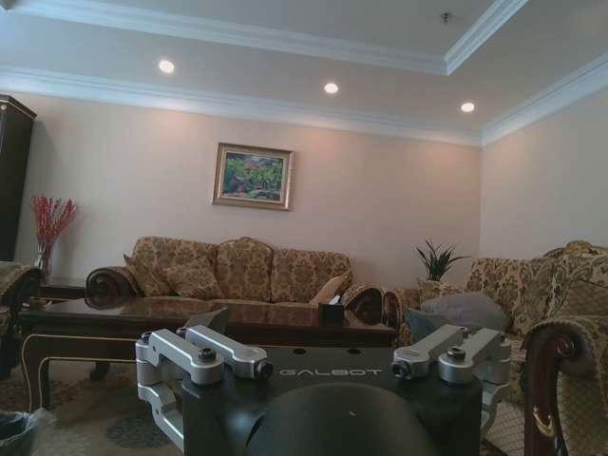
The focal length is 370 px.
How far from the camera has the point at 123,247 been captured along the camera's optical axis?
3647 millimetres

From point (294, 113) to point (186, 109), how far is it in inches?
44.32

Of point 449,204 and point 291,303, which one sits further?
point 449,204

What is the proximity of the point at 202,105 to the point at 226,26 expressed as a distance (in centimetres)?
109.0

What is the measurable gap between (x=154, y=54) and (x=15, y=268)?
2.093 meters

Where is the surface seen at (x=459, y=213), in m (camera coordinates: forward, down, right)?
(4.159, -0.199, 1.804)

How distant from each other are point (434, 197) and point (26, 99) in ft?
14.255

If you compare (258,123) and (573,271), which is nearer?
(573,271)

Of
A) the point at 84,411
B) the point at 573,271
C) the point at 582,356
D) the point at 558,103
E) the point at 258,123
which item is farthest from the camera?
the point at 258,123

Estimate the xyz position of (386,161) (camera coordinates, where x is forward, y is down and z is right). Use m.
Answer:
(4.101, -0.774, 0.965)

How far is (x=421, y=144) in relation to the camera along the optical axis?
13.708 feet

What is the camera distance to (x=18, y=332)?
2118 mm

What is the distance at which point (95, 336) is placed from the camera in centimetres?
161.7

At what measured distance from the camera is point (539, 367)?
4.569 ft

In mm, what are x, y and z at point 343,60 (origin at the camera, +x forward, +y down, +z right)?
(3087, -1427, 373)

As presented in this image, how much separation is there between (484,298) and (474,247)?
6.308 ft

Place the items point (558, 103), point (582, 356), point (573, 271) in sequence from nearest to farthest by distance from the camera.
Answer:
point (582, 356) → point (573, 271) → point (558, 103)

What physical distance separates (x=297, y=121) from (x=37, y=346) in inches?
124.14

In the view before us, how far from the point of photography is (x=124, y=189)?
369.8cm

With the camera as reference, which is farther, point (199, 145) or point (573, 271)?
point (199, 145)

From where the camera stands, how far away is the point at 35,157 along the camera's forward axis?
142.02 inches

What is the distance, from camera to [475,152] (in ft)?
14.005

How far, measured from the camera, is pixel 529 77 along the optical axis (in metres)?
3.136
